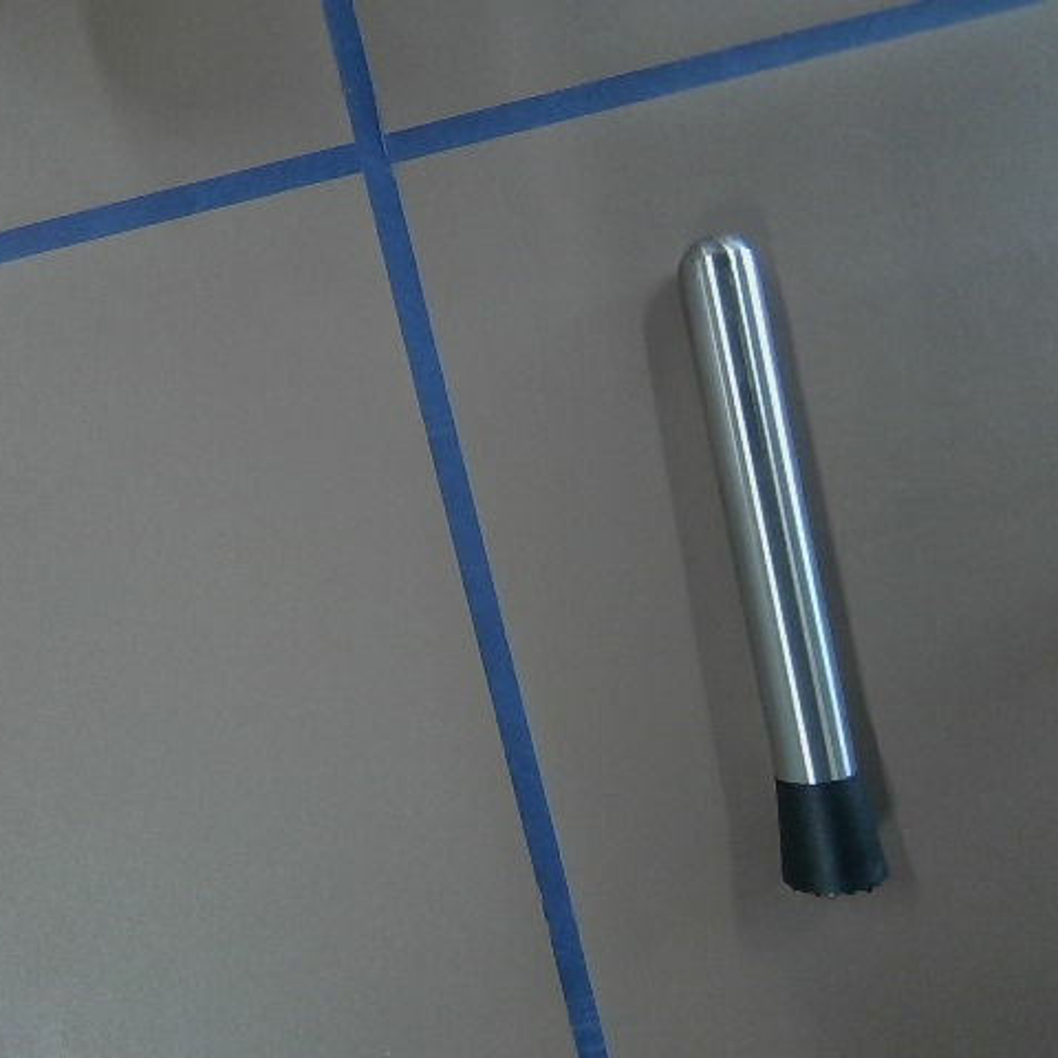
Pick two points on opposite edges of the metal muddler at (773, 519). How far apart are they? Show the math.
True size ~ 21.0 cm
Opposite edges: (724, 236), (838, 891)
Size in the image = sqrt((838 - 724)**2 + (891 - 236)**2) = 665 px
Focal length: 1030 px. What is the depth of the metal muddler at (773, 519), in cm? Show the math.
Distance from the camera = focal length * true size / size in the image = 1030 * 21.0 / 665 = 32.5 cm
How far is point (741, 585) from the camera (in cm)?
33.2
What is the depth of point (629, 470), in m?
0.34
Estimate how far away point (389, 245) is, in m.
0.34
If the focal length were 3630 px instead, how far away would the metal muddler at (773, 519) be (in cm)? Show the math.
Distance from the camera = focal length * true size / size in the image = 3630 * 21.0 / 665 = 114.6 cm
